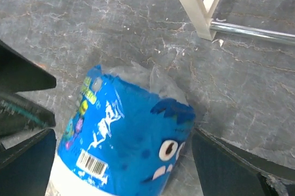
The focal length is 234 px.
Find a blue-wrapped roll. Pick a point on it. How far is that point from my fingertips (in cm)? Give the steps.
Where the fingertips would meet: at (123, 133), depth ≈ 14.9 cm
Blue-wrapped roll: at (124, 138), depth ≈ 18.1 cm
Forward = object depth − fingertip depth = 18.1 − 14.9 = 3.2 cm
Right of the fingertips ≈ 0.1 cm
Down from the fingertips ≈ 0.8 cm
Straight-line distance = √(forward² + right² + down²) = √(3.2² + 0.1² + 0.8²) = 3.3 cm
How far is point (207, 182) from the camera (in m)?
0.123
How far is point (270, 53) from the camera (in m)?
0.228
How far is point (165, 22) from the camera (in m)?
0.291
